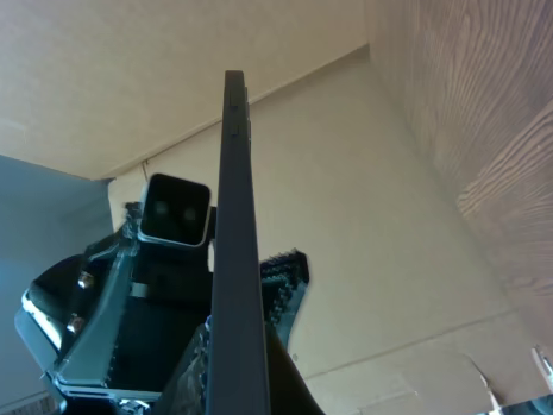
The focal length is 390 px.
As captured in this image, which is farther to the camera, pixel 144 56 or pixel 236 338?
pixel 144 56

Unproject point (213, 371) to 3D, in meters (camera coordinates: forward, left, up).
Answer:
(0.060, 0.010, -0.026)

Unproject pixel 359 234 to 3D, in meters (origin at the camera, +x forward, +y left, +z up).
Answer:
(0.852, -0.179, -0.059)

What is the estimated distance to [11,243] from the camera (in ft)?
7.27

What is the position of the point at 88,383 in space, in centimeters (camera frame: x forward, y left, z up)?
(16.4, 8.3, -7.8)

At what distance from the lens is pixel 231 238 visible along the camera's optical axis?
83mm

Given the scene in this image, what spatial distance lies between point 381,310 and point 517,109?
0.54 m

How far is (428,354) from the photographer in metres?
0.79

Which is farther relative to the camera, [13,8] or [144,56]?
[144,56]

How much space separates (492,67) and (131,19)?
0.49 m

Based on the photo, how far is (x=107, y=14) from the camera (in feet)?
1.76

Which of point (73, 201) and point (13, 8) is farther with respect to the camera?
point (73, 201)

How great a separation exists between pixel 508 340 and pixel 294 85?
0.69 metres

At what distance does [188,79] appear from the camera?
0.76 m

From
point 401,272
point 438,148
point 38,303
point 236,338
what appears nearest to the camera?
point 236,338

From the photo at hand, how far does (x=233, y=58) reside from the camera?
0.74m

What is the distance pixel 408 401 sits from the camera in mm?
793

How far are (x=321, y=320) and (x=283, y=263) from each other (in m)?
0.73

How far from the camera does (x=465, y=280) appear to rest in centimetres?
78.2

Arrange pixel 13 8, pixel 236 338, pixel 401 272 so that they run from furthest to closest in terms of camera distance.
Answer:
pixel 401 272 > pixel 13 8 > pixel 236 338

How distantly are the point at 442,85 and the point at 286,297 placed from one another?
48.5 centimetres

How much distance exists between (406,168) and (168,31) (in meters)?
0.54

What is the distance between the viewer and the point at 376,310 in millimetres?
828
